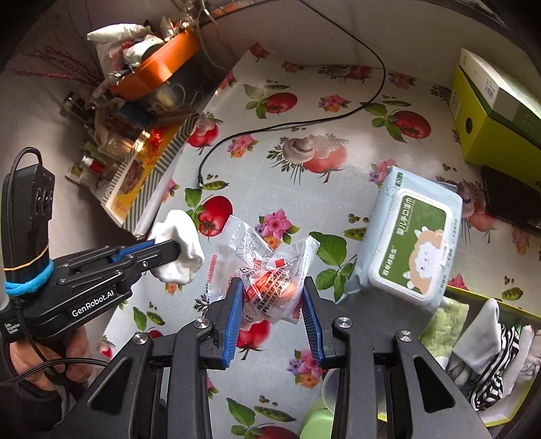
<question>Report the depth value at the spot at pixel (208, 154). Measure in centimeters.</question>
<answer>Approximately 36.3 centimeters.</answer>
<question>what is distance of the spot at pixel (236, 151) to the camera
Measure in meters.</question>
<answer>Approximately 0.345 meters.</answer>
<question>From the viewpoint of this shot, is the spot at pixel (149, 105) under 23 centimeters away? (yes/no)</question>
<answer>No.</answer>
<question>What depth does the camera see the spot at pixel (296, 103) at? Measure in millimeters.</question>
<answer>Approximately 338 millimeters.</answer>
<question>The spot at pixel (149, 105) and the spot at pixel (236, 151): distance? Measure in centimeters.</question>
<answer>Approximately 39.6 centimeters.</answer>
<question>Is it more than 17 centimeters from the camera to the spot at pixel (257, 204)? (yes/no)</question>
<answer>Yes.</answer>
